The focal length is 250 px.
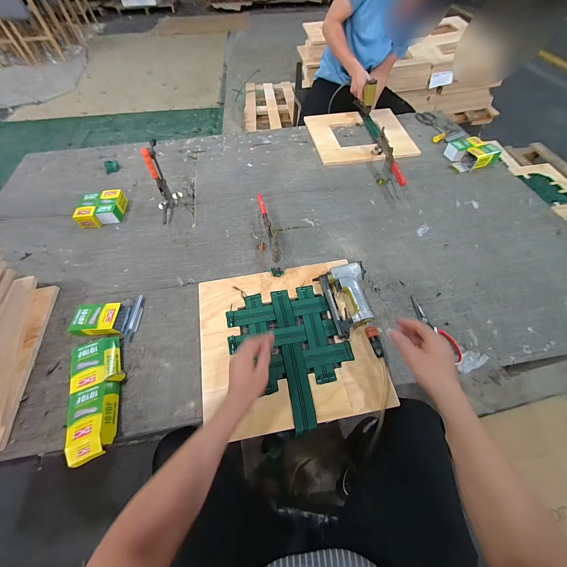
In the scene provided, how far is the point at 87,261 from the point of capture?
0.77 meters

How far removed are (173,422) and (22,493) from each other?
884mm

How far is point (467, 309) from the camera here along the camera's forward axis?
653 millimetres

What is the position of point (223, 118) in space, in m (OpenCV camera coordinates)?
(-0.567, -1.560, 2.314)

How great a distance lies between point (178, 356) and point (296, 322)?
0.31 m

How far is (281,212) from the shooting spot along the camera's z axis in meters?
0.88

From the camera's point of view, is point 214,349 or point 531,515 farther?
point 214,349

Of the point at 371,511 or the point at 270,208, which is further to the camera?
the point at 270,208

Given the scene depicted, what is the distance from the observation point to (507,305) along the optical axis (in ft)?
2.13

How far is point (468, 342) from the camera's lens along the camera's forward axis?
1.979 ft

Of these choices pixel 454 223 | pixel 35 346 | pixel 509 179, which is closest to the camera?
pixel 35 346

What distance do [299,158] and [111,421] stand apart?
3.517 feet

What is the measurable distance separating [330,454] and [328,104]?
168.8 centimetres

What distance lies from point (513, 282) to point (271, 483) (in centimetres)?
99.2

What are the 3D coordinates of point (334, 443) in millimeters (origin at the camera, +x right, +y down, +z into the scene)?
(200, 629, 965)

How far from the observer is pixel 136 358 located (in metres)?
0.61

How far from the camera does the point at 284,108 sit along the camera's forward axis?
2223mm

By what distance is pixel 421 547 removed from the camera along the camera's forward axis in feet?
1.50

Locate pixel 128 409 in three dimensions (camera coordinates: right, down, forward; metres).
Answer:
(-0.346, 0.283, 0.548)

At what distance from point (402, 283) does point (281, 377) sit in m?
0.43

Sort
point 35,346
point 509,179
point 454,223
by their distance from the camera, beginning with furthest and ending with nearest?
1. point 509,179
2. point 454,223
3. point 35,346

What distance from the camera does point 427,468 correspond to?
0.50 meters

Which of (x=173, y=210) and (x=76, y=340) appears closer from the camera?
(x=76, y=340)
